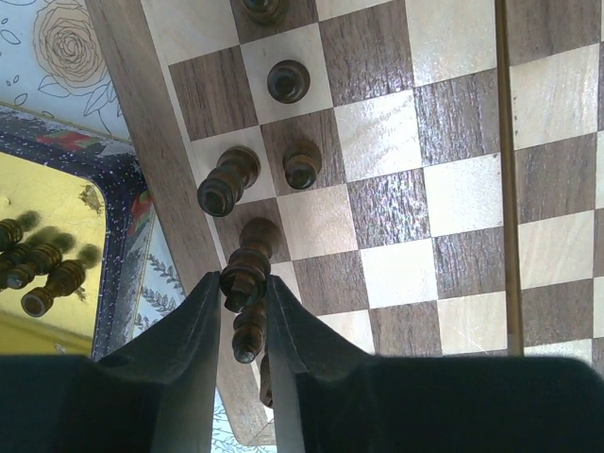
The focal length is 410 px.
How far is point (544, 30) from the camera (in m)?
0.136
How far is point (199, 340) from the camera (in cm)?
8.7
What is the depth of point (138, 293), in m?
0.228
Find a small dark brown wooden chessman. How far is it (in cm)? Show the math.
Location: (230, 178)
Edges: (213, 168), (242, 192)
Size in pixels = sqrt((242 - 213)^2 + (192 - 168)^2) = 38 px
Actual size: about 1.3 cm
Distance = focal length * actual size / size in pixels = 410 * 1.3 / 38 = 14.0 cm
